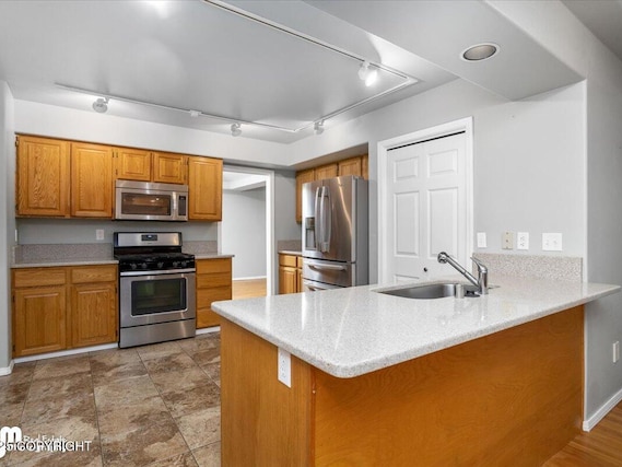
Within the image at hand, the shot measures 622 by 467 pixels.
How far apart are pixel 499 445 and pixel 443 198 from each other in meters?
1.86

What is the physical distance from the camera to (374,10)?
1446mm

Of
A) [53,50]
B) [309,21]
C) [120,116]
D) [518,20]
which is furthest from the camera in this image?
[120,116]

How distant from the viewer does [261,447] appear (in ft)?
4.18

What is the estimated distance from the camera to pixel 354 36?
2.17 metres

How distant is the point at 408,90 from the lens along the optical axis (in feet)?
10.1

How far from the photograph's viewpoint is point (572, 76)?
201 cm

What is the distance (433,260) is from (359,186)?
1.08 meters

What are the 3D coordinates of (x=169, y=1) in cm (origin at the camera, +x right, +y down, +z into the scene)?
(-76, -125, 195)

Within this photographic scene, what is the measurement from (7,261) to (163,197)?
5.06 ft

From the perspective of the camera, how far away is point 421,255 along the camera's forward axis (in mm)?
3159

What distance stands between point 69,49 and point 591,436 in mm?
4151

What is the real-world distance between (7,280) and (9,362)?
0.71 metres

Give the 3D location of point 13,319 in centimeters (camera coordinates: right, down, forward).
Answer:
(-265, 77, 328)

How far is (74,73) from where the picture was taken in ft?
9.45

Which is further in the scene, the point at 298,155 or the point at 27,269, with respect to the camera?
the point at 298,155

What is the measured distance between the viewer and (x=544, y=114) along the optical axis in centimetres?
222

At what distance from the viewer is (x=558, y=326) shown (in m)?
1.92

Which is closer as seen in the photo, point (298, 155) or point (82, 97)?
point (82, 97)

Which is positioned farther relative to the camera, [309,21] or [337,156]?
[337,156]

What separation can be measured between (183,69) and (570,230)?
291cm

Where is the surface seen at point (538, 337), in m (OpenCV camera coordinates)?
(1.16, 0.53, 1.79)

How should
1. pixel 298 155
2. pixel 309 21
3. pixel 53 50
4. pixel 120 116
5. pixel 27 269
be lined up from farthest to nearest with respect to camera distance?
pixel 298 155 > pixel 120 116 > pixel 27 269 > pixel 53 50 > pixel 309 21
